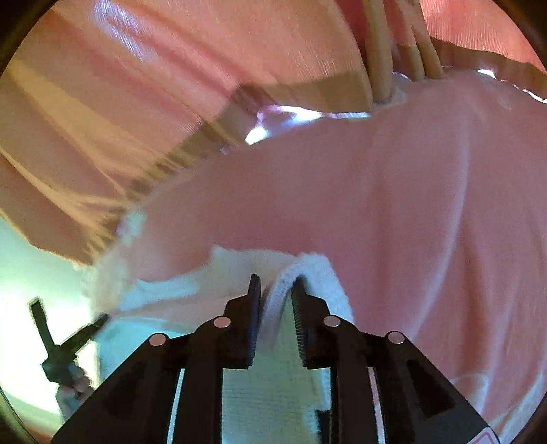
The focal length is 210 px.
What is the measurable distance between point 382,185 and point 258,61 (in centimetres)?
24.6

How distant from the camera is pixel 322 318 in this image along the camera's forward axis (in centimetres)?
8.1

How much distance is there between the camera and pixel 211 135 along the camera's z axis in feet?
1.20

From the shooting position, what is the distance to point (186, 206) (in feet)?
1.02

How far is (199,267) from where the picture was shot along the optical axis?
22.9cm

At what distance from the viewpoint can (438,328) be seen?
102 millimetres

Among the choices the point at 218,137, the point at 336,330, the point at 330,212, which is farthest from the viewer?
the point at 218,137

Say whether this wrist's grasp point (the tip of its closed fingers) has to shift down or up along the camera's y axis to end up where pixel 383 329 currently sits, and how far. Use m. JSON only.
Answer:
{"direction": "down", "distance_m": 0.036}

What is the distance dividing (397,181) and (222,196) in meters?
0.22

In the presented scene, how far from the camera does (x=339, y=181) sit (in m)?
0.20

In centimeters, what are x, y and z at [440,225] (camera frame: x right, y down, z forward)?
(13.5, -0.3, 13.2)

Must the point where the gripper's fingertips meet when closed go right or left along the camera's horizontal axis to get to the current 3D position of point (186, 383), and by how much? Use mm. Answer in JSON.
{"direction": "left", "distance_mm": 28}

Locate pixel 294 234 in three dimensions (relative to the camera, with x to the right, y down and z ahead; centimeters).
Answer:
(1.9, 0.5, 19.7)

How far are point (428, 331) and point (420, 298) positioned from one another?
26mm

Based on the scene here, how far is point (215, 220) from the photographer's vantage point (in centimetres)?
26.1

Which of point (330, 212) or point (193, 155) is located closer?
point (330, 212)

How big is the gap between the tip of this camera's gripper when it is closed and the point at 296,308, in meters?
0.04

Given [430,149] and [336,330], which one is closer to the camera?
[336,330]

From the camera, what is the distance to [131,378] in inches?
1.76

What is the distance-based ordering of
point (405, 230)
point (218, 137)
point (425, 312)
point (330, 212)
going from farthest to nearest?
1. point (218, 137)
2. point (330, 212)
3. point (405, 230)
4. point (425, 312)

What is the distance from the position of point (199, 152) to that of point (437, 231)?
39.7 centimetres

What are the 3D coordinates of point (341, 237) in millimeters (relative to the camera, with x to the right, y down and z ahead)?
(57, 7, 172)

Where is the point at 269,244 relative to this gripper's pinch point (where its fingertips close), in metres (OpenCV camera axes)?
(-0.006, -0.022, 0.076)

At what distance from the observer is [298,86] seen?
26.6 cm

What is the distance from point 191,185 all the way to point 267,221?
7.42 inches

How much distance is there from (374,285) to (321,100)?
0.901 ft
